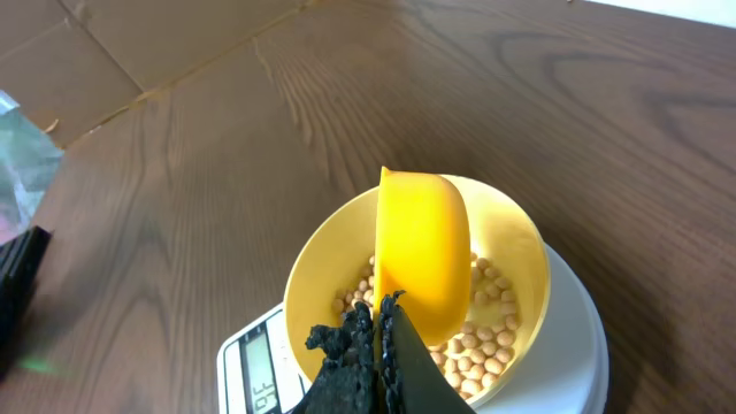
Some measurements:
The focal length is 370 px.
the surface at x=251, y=213 compared to the full scoop at pixel x=426, y=246, nearer ... The full scoop at pixel x=426, y=246
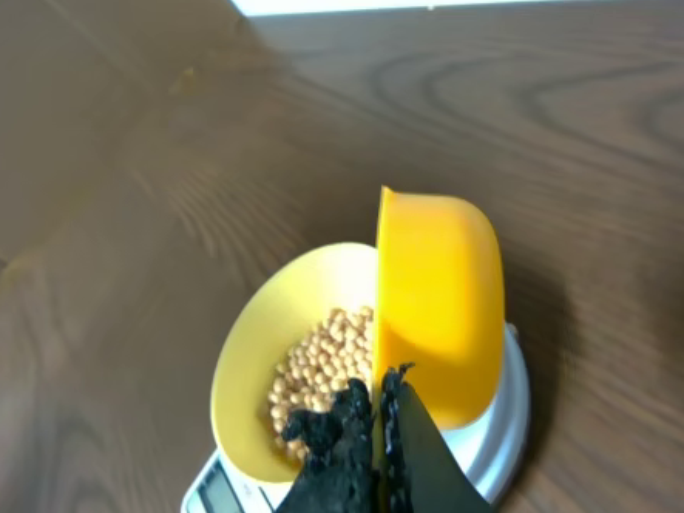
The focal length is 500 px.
the surface at x=363, y=499 compared to the bright yellow scoop at pixel x=440, y=305, nearer ... The surface at x=363, y=499
